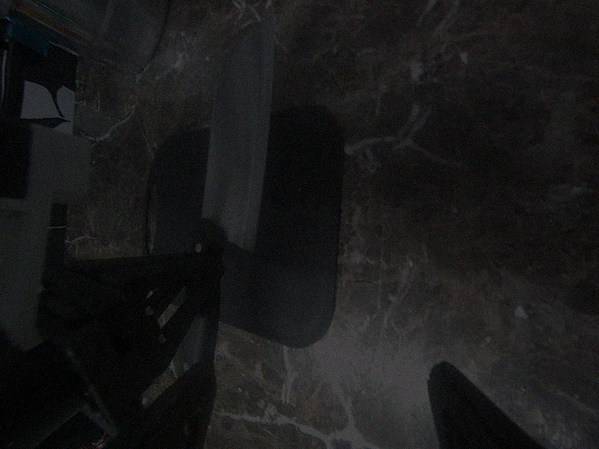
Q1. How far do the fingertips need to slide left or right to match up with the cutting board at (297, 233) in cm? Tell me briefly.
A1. 2.0 cm to the left, more or less.

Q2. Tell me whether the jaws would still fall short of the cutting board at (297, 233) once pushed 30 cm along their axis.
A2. no

